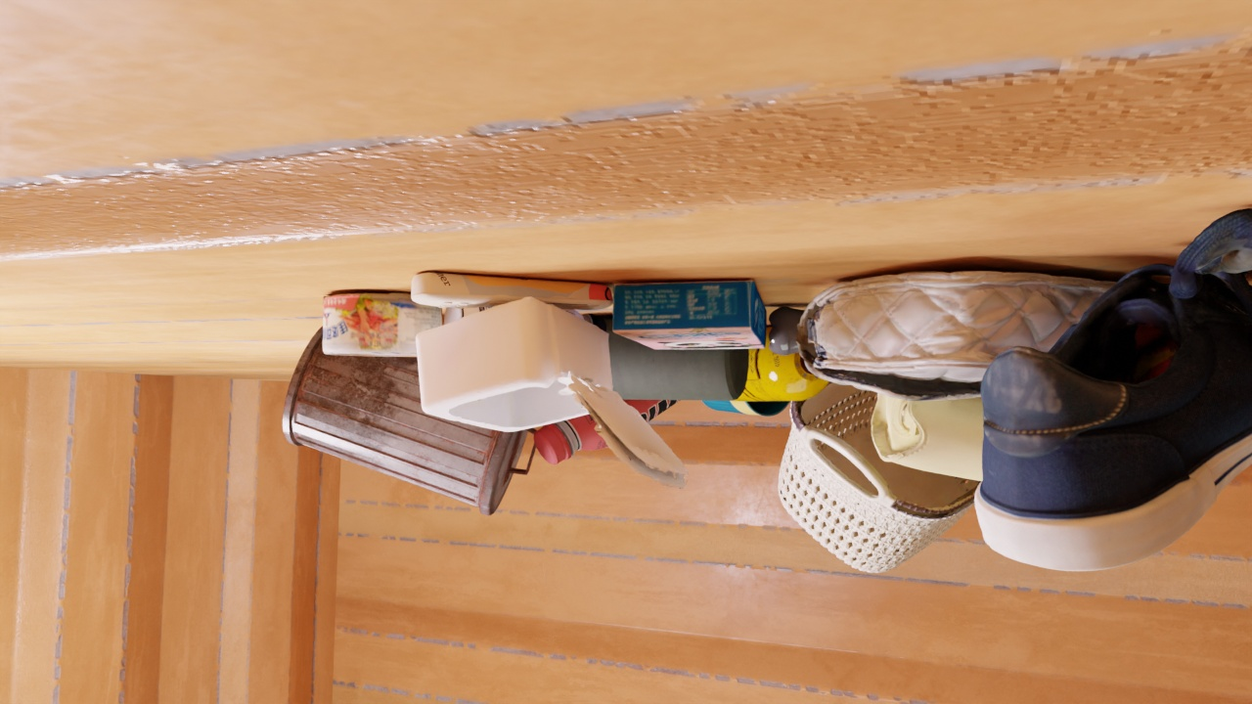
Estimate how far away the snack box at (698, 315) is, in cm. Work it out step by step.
Edge pixels: (613, 317), (766, 314)
Actual size: about 10.5 cm
Apparent size = sqrt((766 - 613)^2 + (317 - 314)^2) = 153 px
Focal length: about 900 px
Depth = focal length * actual size / apparent size = 900 * 10.5 / 153 = 61.8 cm
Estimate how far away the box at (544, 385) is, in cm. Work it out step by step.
Edge pixels: (418, 388), (684, 465)
Actual size: about 17.3 cm
Apparent size = sqrt((684 - 418)^2 + (465 - 388)^2) = 277 px
Depth = focal length * actual size / apparent size = 900 * 17.3 / 277 = 56.2 cm
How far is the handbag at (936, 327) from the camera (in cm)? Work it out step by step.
Edge pixels: (797, 321), (1078, 321)
Actual size: about 16.9 cm
Apparent size = 1078 - 797 = 281 px
Depth = focal length * actual size / apparent size = 900 * 16.9 / 281 = 54.1 cm
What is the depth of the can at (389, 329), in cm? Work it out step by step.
Edge pixels: (323, 323), (442, 323)
Actual size: about 8.8 cm
Apparent size = 442 - 323 = 119 px
Depth = focal length * actual size / apparent size = 900 * 8.8 / 119 = 66.6 cm
